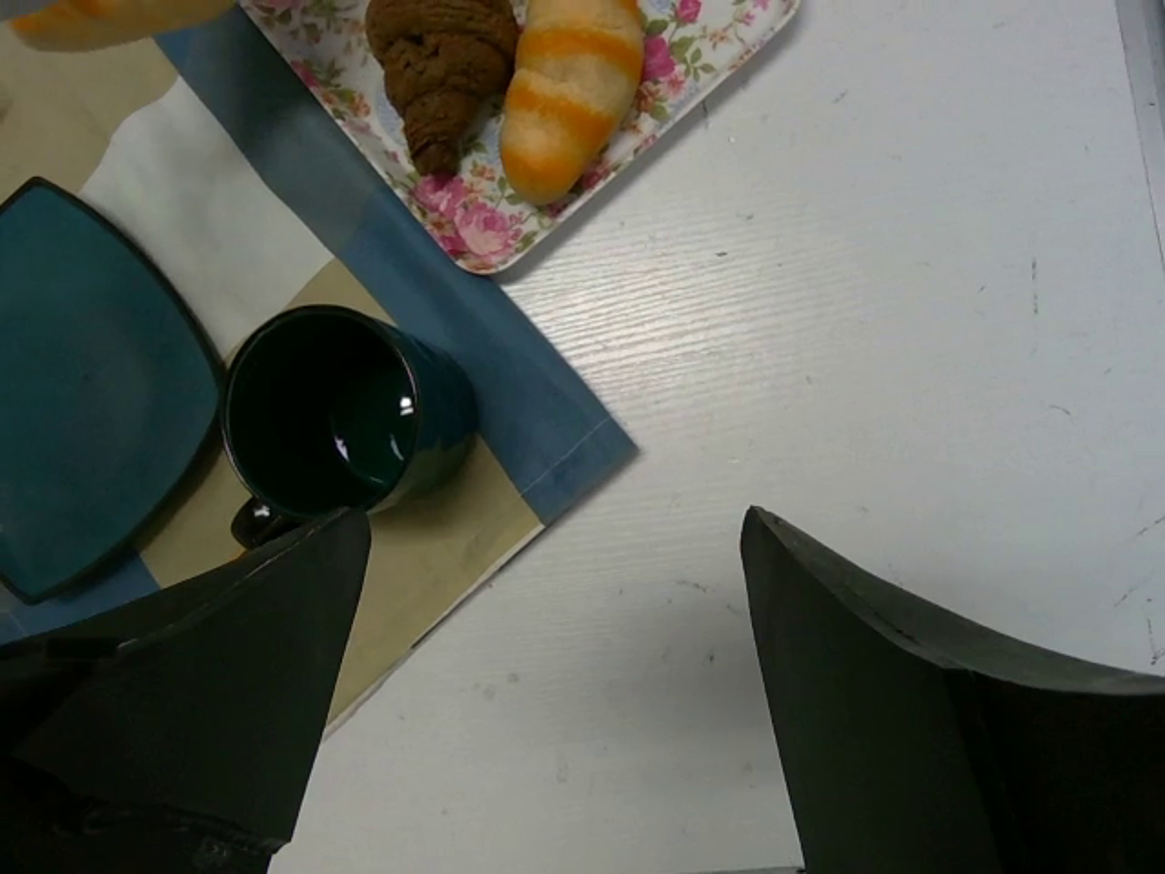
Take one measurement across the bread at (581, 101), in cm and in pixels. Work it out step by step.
True size ≈ 5.6 cm
Endpoints: (510, 85), (627, 112)
Size in pixels = √((627 − 510)² + (112 − 85)²) = 120 px
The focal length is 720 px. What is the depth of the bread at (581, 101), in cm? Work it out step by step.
Distance = focal length × true size ÷ size in pixels = 720 × 5.6 ÷ 120 = 33.6 cm
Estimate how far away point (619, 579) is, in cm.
35.6
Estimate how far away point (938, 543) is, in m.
0.33
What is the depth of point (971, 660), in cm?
7.5
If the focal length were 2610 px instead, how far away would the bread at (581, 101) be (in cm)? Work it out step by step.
Distance = focal length × true size ÷ size in pixels = 2610 × 5.6 ÷ 120 = 121.8 cm
